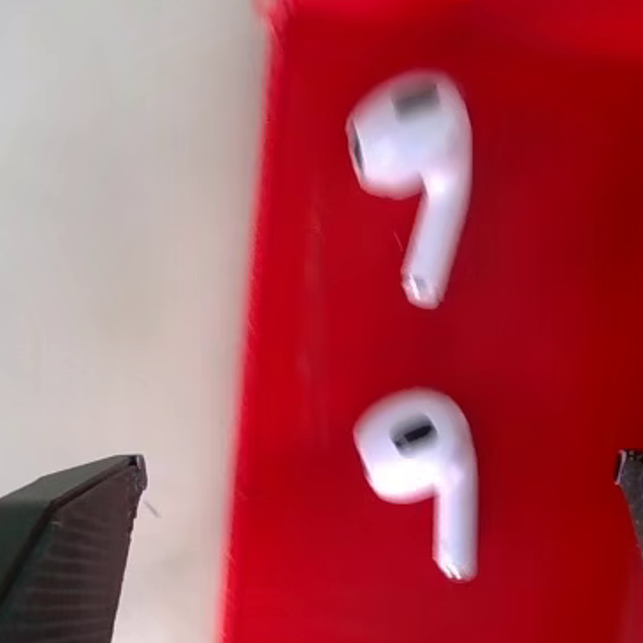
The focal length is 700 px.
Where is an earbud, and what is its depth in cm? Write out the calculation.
Pixel: (408, 130)
Endpoints: (391, 81), (452, 263)
Size in pixels = √((452 - 391)² + (263 - 81)²) = 192 px
Physical size ≈ 3.9 cm
Distance = focal length × physical size / size in pixels = 700 × 3.9 / 192 = 14.2 cm
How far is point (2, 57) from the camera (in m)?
0.152
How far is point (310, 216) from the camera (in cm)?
14.9
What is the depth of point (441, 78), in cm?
14.3
